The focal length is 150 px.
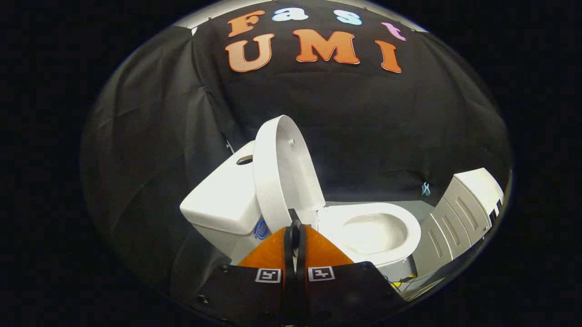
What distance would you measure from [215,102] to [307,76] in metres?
0.63

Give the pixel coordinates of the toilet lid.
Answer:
[281, 168]

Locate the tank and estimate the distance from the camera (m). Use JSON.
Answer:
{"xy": [223, 200], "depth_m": 0.192}

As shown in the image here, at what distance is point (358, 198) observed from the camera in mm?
1244

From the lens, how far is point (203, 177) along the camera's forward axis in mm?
777

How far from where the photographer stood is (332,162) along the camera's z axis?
1052mm

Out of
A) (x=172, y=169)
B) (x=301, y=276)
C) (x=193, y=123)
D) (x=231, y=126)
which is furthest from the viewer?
(x=231, y=126)

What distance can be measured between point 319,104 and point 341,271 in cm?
90.9

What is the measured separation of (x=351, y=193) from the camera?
1.22 metres

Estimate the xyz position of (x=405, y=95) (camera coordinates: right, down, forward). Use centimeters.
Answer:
(73.6, -56.6, 65.9)

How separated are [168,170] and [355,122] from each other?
1.12 metres

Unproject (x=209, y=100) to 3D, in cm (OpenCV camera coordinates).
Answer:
(-56.5, -52.7, 76.3)

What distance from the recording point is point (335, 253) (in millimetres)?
89

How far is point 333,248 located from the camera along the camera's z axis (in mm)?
97

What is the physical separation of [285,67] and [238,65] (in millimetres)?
314

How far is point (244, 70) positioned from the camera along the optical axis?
693mm

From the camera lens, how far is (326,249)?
0.10m

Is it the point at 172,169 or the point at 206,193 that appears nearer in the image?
the point at 206,193

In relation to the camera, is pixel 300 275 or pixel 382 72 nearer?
pixel 300 275
